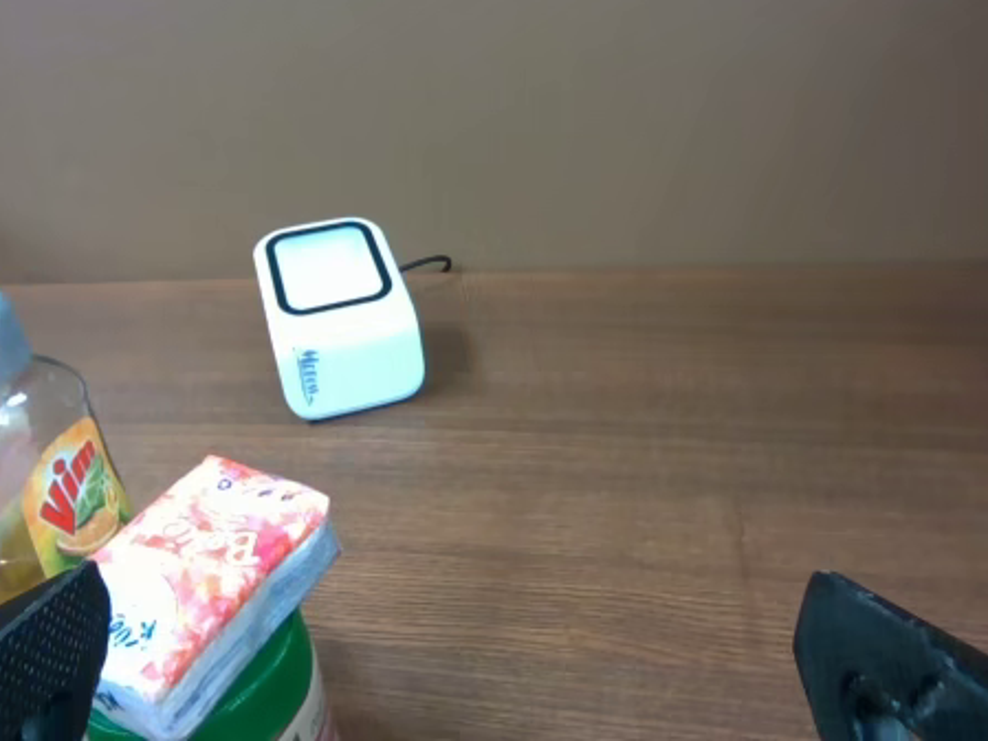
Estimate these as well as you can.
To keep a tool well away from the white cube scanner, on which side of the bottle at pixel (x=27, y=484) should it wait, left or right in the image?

Left.

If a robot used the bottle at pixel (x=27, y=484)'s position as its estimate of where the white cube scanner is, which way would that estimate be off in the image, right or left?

Left.

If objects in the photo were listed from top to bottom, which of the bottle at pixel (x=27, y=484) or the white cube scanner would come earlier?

The white cube scanner.

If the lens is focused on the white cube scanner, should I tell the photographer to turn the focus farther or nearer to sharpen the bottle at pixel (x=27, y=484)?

Nearer.

